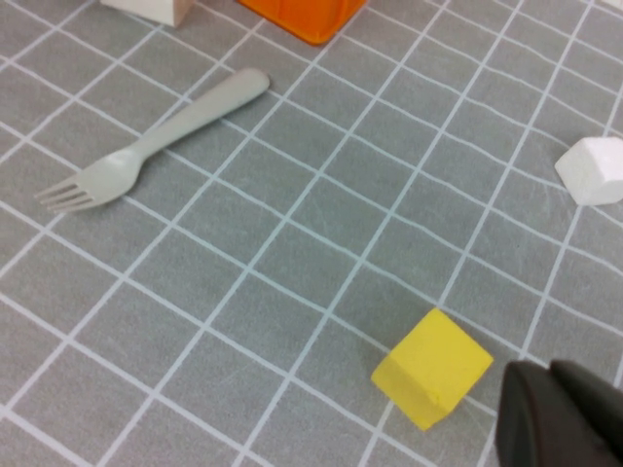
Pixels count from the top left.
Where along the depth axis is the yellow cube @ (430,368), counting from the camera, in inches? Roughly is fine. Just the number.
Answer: 10
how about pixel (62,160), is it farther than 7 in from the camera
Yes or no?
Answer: yes
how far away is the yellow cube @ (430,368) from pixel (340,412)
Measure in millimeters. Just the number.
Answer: 47
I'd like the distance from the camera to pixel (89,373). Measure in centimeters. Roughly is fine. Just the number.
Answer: 26
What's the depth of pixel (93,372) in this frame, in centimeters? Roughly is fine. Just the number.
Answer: 26
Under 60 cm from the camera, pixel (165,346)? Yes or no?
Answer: yes
